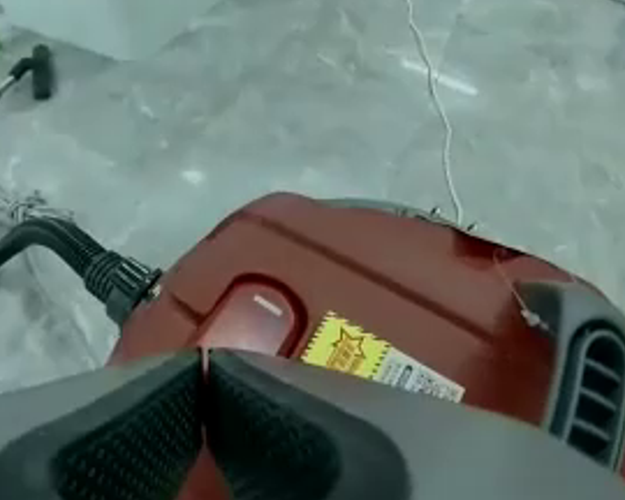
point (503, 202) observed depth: 71 centimetres
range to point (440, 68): 86 centimetres
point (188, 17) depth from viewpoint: 84 centimetres
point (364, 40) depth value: 88 centimetres
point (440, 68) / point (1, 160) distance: 116 centimetres
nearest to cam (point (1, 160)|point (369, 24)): Point (1, 160)
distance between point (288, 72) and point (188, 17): 38 centimetres
